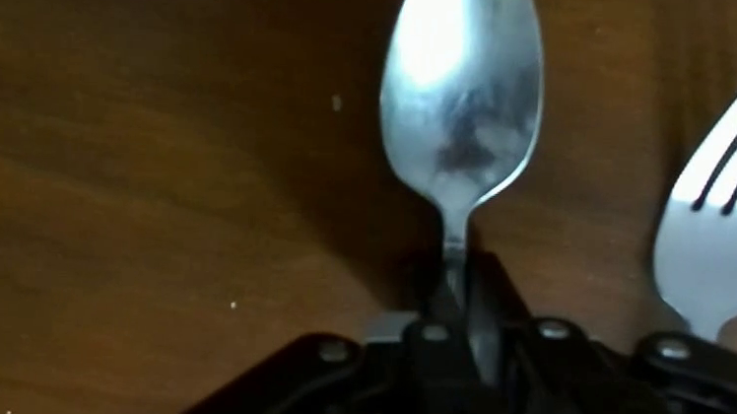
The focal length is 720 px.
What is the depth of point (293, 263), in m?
0.17
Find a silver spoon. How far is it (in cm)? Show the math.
Position in the image: (461, 69)
Endpoints: (379, 101), (538, 133)
Apparent span = √((538 − 379)² + (133 − 101)²) = 162 px
Physical span ≈ 3.5 cm
Distance = focal length × physical span / apparent span = 720 × 3.5 / 162 = 15.6 cm
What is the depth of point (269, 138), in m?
0.16
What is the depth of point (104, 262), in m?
0.17
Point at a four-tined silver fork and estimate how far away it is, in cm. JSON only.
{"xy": [729, 227], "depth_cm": 16.7}
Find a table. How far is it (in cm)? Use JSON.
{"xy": [84, 276], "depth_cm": 17.3}
